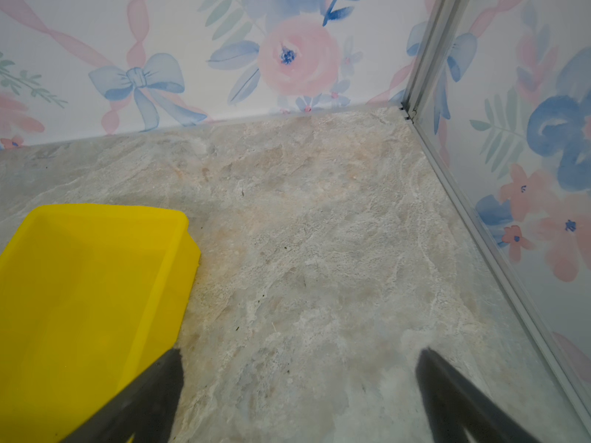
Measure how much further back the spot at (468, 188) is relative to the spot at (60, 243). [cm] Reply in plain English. Depth difference is 11.2 centimetres.
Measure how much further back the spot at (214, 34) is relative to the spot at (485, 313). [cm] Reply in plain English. Depth difference is 10.9 centimetres.
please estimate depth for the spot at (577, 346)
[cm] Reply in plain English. Depth: 28.8 centimetres.
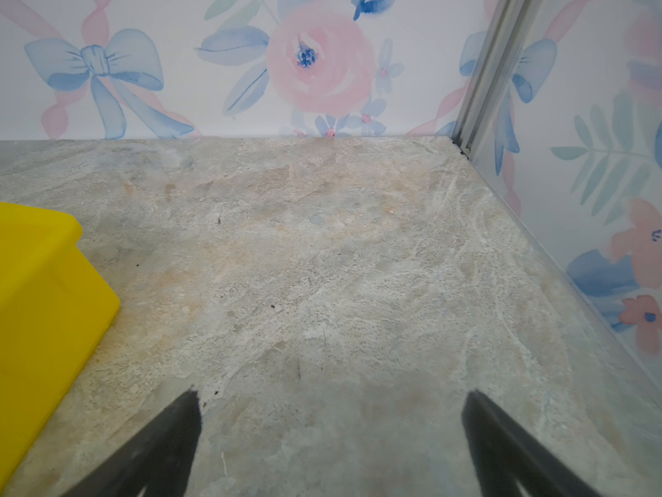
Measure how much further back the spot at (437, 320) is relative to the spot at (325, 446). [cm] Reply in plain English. Depth difference is 5.5 centimetres.
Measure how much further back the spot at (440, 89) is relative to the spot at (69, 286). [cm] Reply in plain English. Depth difference is 25.3 centimetres.
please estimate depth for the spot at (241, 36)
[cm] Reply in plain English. Depth: 34.5 centimetres.
